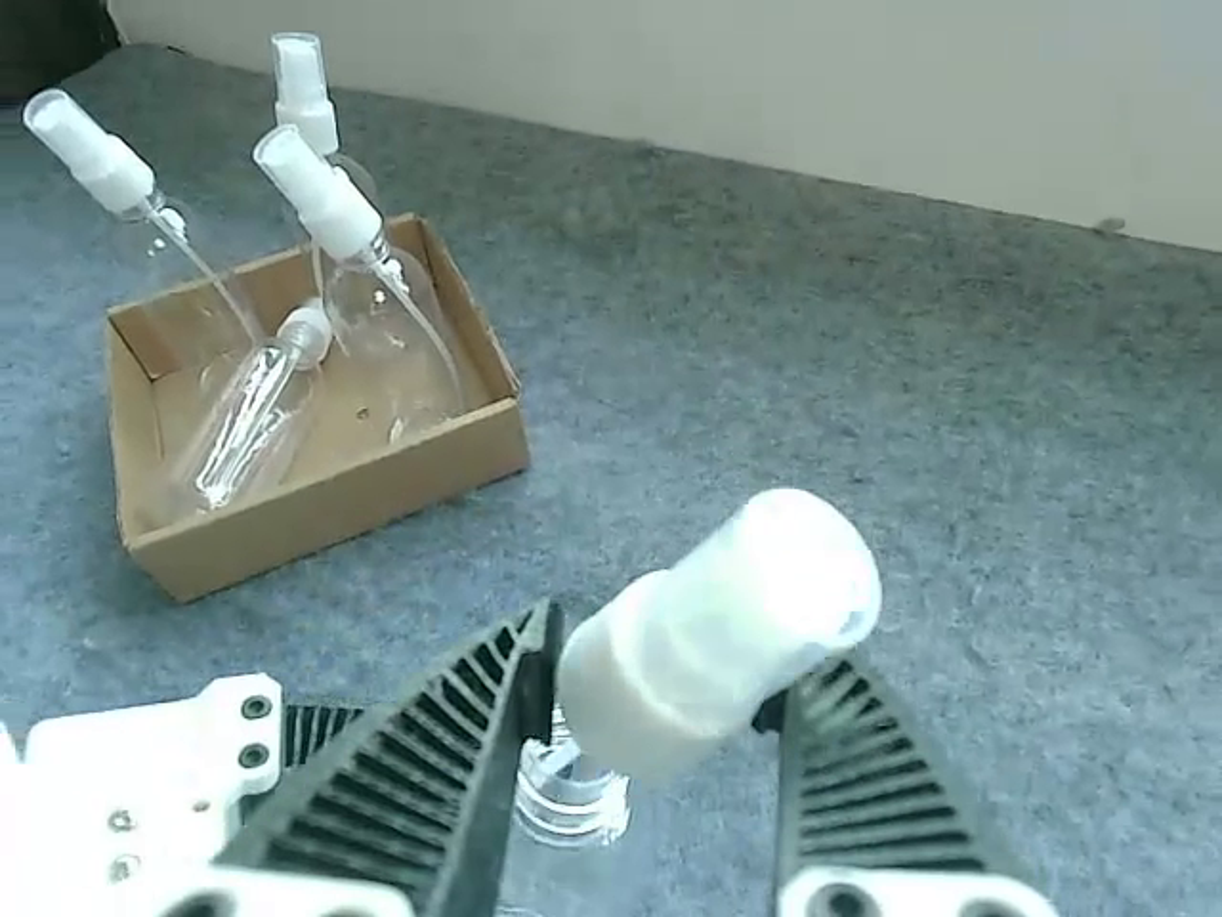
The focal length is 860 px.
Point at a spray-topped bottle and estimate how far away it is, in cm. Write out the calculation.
Pixel: (379, 295)
Endpoints: (325, 291), (406, 253)
Span in the image = sqrt((406 - 325)^2 + (291 - 253)^2) = 89 px
True span: about 3.3 cm
Distance from the camera = focal length * true span / span in the image = 860 * 3.3 / 89 = 31.9 cm
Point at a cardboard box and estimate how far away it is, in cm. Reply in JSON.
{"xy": [350, 482], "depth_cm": 33.2}
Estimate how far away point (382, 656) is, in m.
0.32
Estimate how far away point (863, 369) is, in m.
0.40
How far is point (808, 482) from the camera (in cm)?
36.1
